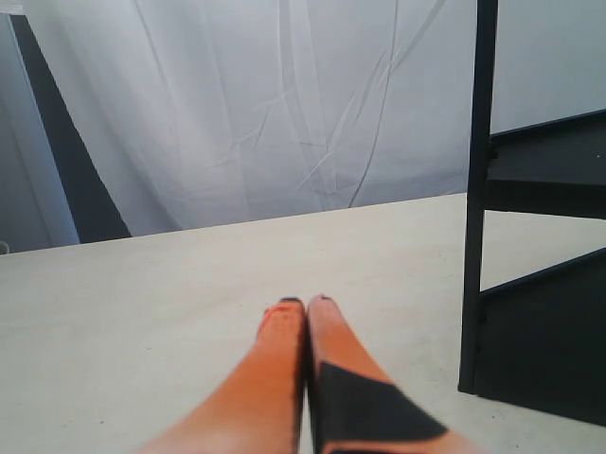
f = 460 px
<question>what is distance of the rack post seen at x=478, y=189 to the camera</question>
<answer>30.3 centimetres.</answer>
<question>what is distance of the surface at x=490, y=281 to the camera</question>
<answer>51.0 centimetres.</answer>
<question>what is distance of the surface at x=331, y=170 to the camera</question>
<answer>78.9 centimetres.</answer>
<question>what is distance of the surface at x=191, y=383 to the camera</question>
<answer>41.3 centimetres.</answer>
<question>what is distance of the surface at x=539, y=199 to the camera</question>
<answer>28.5 centimetres.</answer>
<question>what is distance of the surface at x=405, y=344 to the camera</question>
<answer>43.2 centimetres.</answer>
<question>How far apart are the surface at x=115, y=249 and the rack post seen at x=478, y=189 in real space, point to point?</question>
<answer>54.3 centimetres.</answer>
